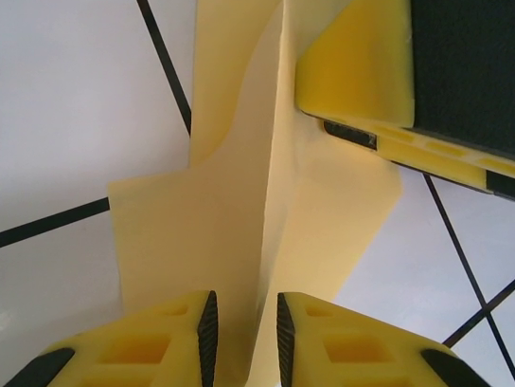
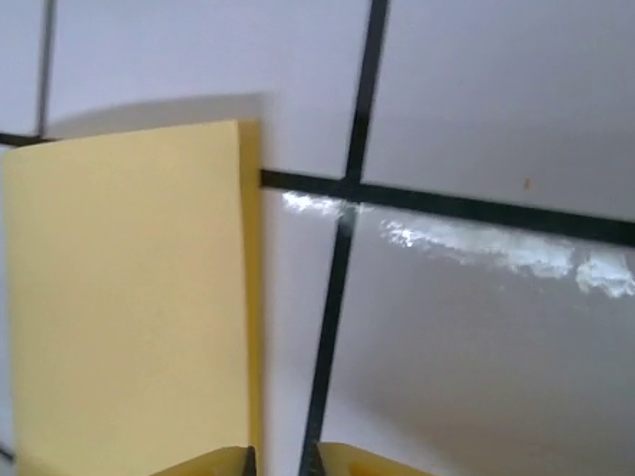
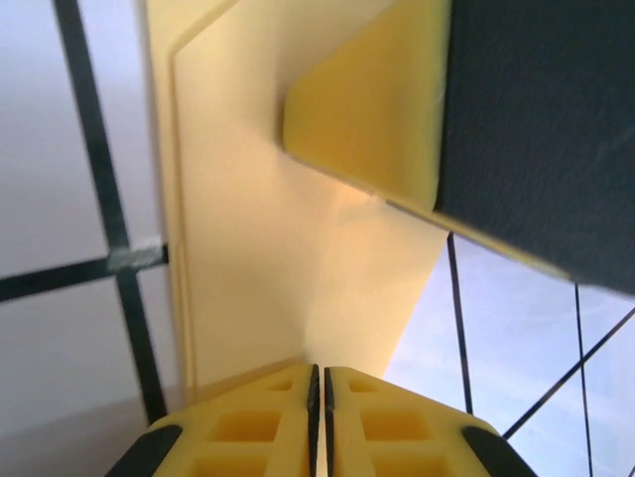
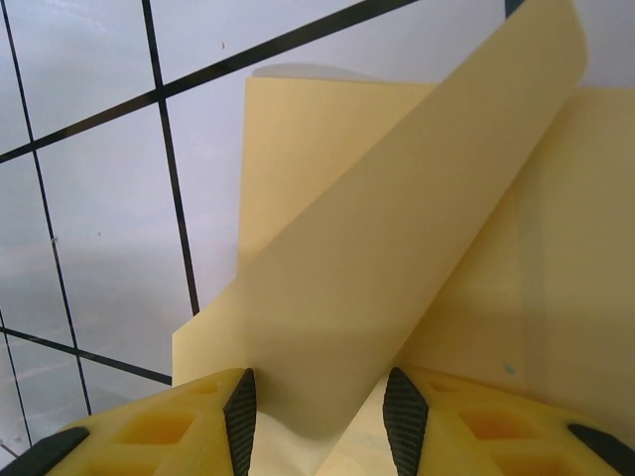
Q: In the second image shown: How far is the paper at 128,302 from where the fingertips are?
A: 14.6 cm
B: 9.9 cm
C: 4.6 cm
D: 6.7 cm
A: D
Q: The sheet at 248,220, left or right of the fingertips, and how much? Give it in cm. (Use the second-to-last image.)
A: left by 1.6 cm
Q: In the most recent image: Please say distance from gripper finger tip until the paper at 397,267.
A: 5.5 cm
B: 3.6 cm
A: B
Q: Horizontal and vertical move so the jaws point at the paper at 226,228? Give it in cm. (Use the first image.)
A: left by 0.7 cm and up by 0.1 cm
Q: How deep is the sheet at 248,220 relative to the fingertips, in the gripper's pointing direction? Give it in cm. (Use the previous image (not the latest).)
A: 1.2 cm
